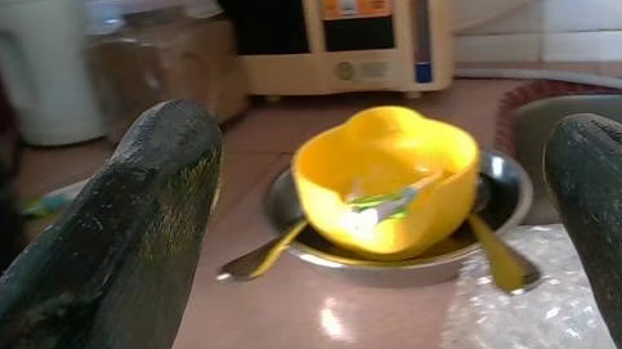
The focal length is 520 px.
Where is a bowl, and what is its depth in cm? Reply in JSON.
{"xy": [386, 150], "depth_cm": 36.2}
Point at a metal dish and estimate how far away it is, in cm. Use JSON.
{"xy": [504, 191], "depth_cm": 32.1}
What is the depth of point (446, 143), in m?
0.332
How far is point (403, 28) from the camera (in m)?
0.494
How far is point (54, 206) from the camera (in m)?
0.399
